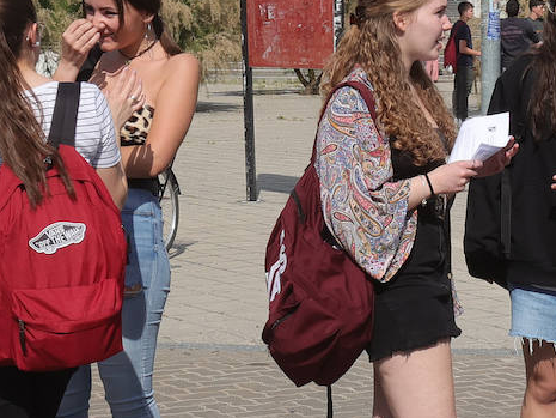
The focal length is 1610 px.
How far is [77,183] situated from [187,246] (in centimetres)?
878

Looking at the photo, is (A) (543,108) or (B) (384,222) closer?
(B) (384,222)

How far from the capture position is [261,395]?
302 inches

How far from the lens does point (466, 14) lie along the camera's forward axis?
24.5 m

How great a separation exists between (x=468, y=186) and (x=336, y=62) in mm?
628

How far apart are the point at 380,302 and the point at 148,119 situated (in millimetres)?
1066

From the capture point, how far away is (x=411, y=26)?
436 cm

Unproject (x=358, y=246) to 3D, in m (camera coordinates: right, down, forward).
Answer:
(0.21, 0.10, 4.22)

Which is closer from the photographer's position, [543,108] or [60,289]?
[60,289]

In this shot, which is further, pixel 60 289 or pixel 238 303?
pixel 238 303

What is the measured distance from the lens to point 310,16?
50.2 feet

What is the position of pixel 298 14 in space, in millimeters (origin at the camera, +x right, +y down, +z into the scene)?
(189, -1837, 15403)

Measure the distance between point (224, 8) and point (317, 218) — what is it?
98.7ft

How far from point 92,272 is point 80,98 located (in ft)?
1.80

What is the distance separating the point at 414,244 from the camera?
14.2 feet

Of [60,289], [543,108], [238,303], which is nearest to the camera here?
[60,289]

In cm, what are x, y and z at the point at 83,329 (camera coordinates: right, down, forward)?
(-49, 31, 405)

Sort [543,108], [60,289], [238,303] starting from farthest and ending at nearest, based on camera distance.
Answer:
1. [238,303]
2. [543,108]
3. [60,289]

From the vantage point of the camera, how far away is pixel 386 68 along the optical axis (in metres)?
4.32

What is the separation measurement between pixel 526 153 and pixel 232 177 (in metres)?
13.2

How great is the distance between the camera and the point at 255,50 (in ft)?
52.4

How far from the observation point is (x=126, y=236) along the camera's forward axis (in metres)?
4.80

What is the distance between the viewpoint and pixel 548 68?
16.5 ft
